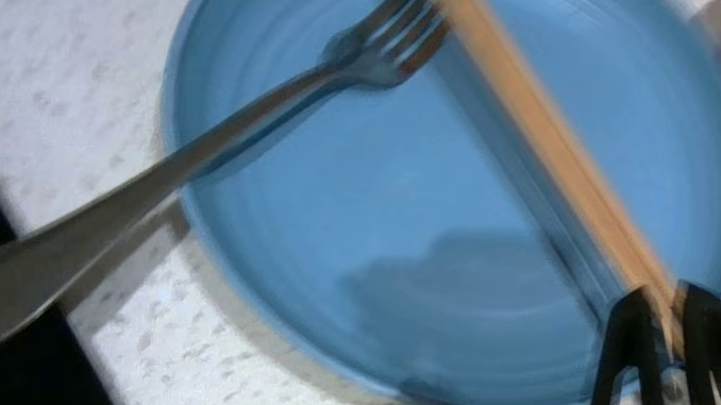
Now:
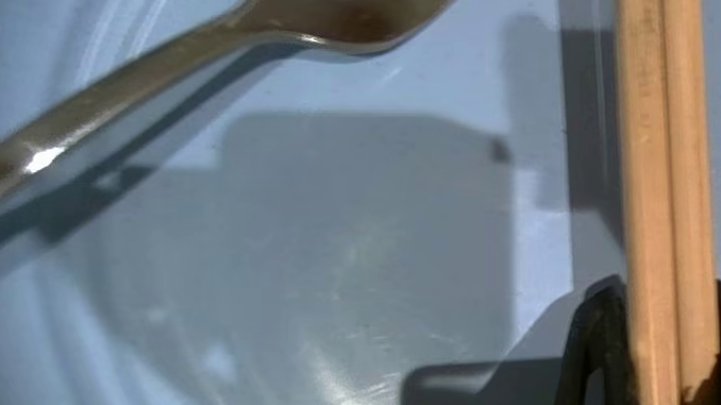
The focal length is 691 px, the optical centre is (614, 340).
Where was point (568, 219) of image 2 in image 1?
[508, 186]
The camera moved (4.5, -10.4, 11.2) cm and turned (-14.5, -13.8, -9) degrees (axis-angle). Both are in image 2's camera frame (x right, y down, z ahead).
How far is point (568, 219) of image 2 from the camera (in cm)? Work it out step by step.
In image 1: (508, 186)
Lens distortion: small
Corrected for the turn = (508, 186) rotated by (14.5, 13.8, 9) degrees = (716, -15)
Disparity in y = -15 - 219 = -234 px
Pixels from centre = -15 - 340 = -355 px
Depth = (focal length * move down - pixels from centre * move ahead) / disparity = (691 * (-10.4) - (-355) * 11.2) / (-234) = (-7186.4 - (-3976)) / (-234) = -3210.4 / (-234) = 13.7 cm
